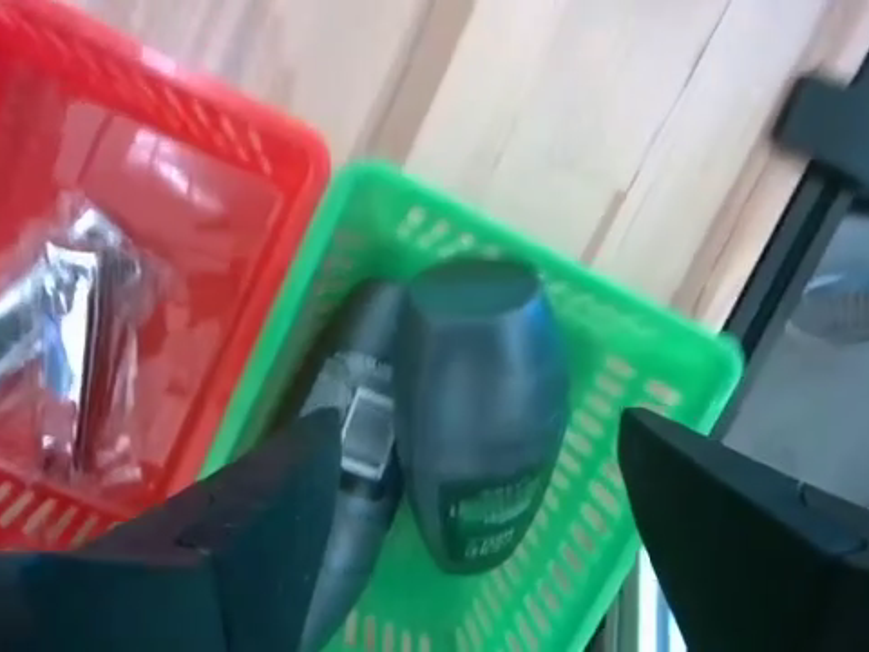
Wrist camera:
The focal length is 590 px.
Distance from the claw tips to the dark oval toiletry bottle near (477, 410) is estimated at 3.0 centimeters.
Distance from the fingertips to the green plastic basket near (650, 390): 7.2 centimeters.
